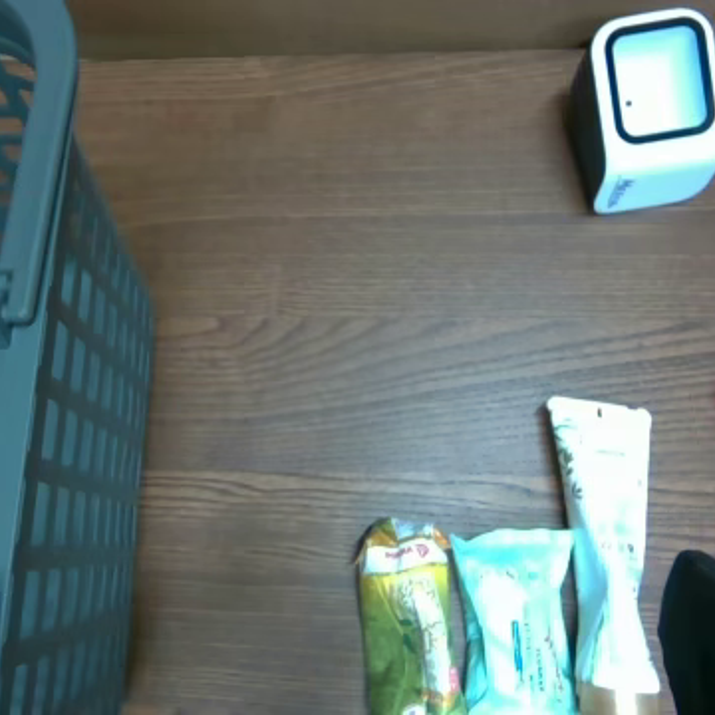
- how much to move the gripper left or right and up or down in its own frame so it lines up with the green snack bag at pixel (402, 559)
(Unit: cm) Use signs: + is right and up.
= (5.9, -22.9)
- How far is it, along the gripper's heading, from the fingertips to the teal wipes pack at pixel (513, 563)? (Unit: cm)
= 25.4
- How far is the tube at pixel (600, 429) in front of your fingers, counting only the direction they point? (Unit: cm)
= 31.5
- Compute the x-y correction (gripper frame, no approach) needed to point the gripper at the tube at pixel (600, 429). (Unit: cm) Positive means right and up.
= (20.4, -17.2)
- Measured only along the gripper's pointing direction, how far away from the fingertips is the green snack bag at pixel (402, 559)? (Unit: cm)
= 24.9
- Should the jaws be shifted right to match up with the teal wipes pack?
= Yes
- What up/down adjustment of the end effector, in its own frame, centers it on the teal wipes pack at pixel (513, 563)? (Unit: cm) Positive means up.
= -23.8
